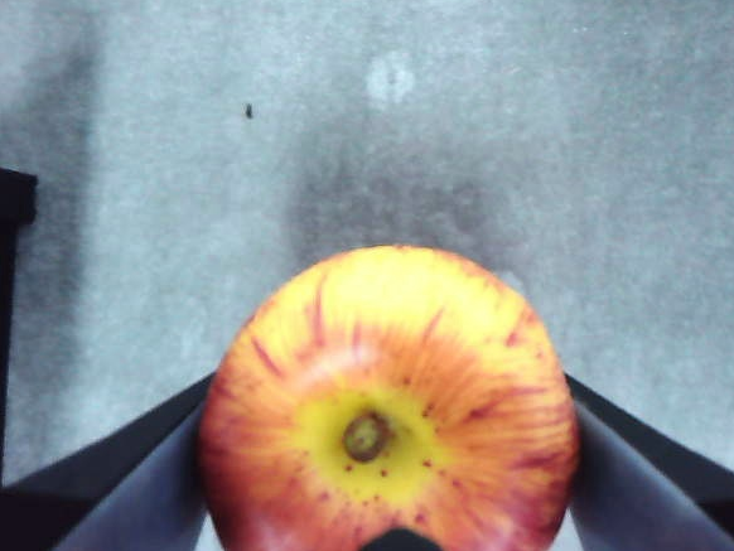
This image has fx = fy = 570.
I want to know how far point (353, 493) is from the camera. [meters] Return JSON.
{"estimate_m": 0.089}
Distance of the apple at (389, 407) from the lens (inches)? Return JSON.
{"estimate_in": 3.6}
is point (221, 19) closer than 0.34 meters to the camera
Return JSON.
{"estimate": true}
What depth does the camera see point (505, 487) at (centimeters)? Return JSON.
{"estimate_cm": 8.9}
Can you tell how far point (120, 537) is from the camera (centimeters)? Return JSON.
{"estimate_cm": 9.2}
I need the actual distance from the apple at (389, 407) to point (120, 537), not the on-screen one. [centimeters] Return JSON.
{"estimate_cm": 4.7}
